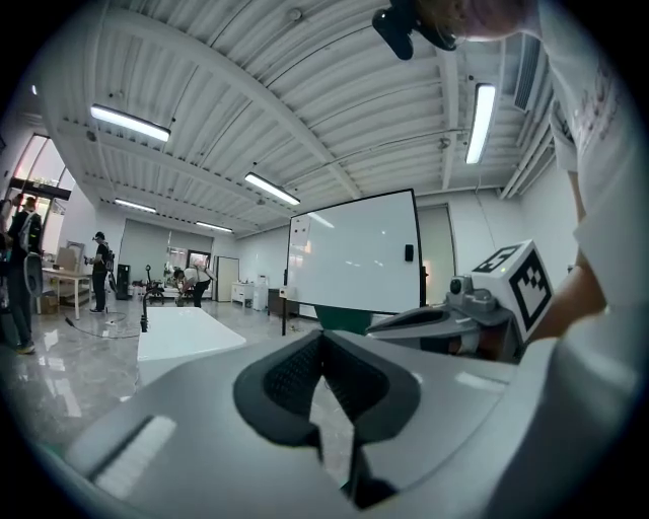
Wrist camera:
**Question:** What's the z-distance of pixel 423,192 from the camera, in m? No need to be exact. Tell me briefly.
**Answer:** 2.3 metres from the camera.

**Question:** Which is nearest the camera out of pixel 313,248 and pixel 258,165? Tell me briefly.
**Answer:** Should be pixel 313,248.

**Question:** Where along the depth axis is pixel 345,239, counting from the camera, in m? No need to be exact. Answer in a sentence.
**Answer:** I'd say 1.1 metres.

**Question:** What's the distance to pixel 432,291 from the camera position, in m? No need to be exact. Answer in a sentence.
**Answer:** I'd say 2.3 metres.

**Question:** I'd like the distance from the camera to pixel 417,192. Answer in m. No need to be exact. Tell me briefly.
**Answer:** Looks like 2.4 metres.

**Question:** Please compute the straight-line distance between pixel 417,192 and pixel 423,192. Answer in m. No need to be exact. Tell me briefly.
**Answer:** Close to 0.1 metres.

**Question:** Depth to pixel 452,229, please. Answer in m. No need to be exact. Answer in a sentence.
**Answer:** Pixel 452,229 sits about 2.2 metres away.

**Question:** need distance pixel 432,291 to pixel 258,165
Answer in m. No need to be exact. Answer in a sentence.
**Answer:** My estimate is 3.6 metres.

